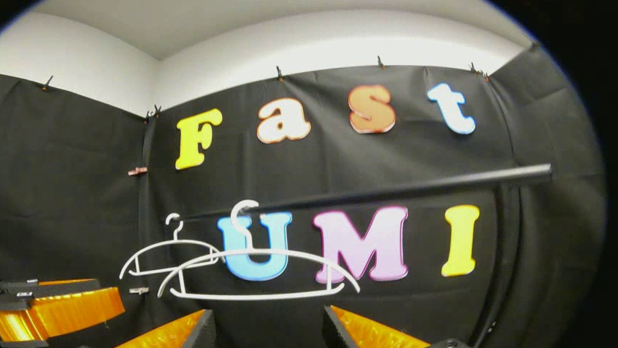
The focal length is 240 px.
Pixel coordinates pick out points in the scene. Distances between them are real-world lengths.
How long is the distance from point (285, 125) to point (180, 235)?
71.2 centimetres

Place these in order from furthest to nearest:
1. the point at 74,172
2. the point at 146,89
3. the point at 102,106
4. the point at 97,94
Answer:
the point at 146,89
the point at 97,94
the point at 102,106
the point at 74,172

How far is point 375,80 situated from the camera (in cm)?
93.2

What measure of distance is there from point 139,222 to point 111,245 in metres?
0.21

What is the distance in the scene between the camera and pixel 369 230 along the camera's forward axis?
0.76m

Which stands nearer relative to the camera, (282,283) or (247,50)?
(282,283)

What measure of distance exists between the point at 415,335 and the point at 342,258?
48.5 cm

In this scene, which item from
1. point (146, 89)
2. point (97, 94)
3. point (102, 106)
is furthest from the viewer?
point (146, 89)

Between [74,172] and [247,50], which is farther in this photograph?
[247,50]

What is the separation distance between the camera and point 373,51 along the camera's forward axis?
1356 millimetres

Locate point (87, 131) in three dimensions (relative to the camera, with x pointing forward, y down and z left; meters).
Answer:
(0.698, -0.297, 1.013)

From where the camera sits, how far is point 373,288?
69.7 centimetres

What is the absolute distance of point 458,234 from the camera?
69.4cm

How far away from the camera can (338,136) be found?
88.1 centimetres

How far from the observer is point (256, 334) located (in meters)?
0.74

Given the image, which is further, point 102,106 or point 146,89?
point 146,89

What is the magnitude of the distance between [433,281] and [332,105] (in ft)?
2.81

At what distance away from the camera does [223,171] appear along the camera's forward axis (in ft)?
3.01

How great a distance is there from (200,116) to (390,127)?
86.7 cm

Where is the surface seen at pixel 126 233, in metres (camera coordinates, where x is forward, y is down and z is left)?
(0.791, 0.289, 0.843)

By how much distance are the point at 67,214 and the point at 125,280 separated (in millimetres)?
454

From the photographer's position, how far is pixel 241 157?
921 mm

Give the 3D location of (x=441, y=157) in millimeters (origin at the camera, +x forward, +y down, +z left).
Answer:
(789, -91, -519)
